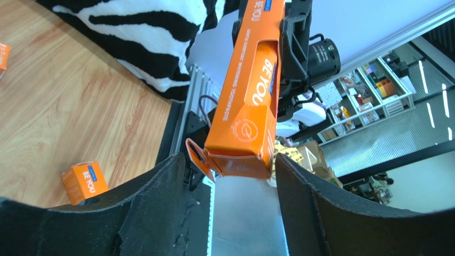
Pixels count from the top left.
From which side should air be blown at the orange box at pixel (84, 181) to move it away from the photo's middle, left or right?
right
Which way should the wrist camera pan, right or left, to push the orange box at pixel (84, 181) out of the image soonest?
right
